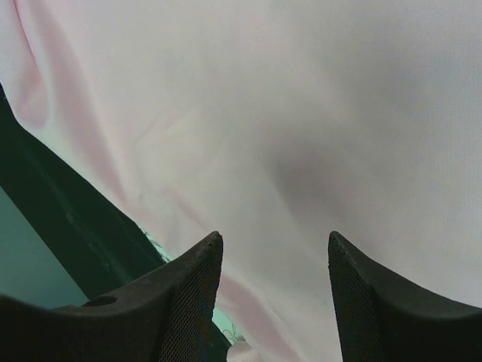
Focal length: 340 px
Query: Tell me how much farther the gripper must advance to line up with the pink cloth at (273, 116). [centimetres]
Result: Around 6.6 centimeters to go.
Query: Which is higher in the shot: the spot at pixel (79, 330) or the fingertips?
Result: The fingertips are higher in the shot.
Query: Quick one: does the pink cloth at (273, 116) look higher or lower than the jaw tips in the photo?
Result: The pink cloth at (273, 116) is higher in the photo.
